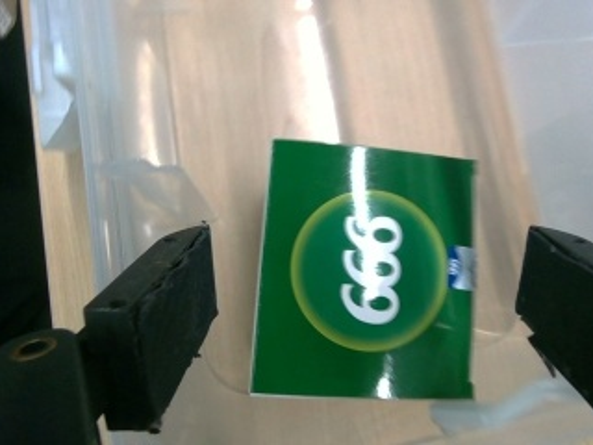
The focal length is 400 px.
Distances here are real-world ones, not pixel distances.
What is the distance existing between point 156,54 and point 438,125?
170mm

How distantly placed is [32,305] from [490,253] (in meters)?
0.281

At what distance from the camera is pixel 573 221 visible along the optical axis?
23.6 centimetres

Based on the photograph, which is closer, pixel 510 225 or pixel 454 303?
pixel 454 303

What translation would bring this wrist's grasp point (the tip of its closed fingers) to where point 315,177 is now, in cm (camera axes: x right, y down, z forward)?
(-1.1, -2.2, 3.2)

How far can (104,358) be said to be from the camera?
0.222ft

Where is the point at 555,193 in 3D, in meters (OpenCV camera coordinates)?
(0.161, -0.018, 0.237)

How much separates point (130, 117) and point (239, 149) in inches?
2.43

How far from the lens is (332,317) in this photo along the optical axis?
136mm

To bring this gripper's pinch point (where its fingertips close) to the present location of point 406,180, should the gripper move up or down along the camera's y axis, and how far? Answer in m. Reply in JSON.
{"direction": "up", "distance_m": 0.022}

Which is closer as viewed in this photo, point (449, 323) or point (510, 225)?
point (449, 323)

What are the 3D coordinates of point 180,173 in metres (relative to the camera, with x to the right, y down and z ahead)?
(-0.062, -0.027, 0.226)

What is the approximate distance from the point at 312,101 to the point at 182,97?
0.241 ft

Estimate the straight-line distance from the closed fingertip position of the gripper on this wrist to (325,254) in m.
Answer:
0.029

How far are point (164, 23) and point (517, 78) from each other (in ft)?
0.724

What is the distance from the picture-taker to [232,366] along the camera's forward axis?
210 millimetres

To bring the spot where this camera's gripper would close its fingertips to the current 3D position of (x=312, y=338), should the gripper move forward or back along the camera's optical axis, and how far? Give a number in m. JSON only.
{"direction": "forward", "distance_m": 0.024}

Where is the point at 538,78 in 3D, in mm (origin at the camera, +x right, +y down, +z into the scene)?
(158, -94, 249)

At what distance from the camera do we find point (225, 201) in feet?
0.734

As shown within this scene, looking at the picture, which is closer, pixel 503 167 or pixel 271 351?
pixel 271 351

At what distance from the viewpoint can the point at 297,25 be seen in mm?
244

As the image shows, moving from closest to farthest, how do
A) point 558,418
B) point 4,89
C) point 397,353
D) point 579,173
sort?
point 397,353 < point 558,418 < point 579,173 < point 4,89

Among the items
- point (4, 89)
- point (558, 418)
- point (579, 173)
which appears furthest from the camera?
point (4, 89)

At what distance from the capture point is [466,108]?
24.1cm

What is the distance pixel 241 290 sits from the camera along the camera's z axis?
216mm

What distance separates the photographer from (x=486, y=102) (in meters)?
0.243

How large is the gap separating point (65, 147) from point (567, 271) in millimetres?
170
